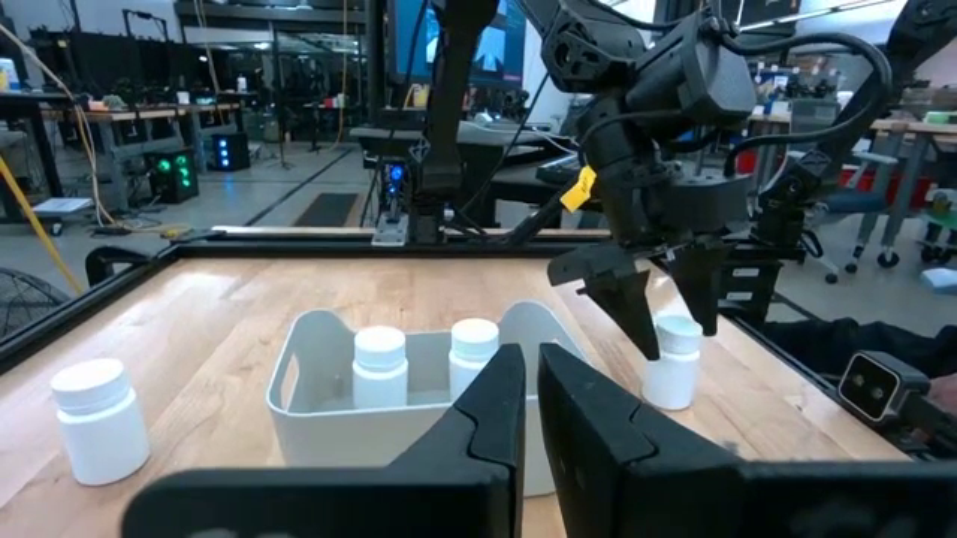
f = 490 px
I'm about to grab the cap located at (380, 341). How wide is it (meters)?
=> Something like 0.034 meters.
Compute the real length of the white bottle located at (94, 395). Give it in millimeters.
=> It's about 79 millimeters long.
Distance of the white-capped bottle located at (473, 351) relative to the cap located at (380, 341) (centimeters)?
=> Looks like 6.6 centimeters.
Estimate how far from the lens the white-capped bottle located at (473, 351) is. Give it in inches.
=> Looks like 13.7 inches.
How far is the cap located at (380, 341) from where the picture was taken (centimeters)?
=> The cap located at (380, 341) sits about 33.9 centimeters away.
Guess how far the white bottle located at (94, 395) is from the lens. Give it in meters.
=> It's roughly 0.292 meters from the lens.
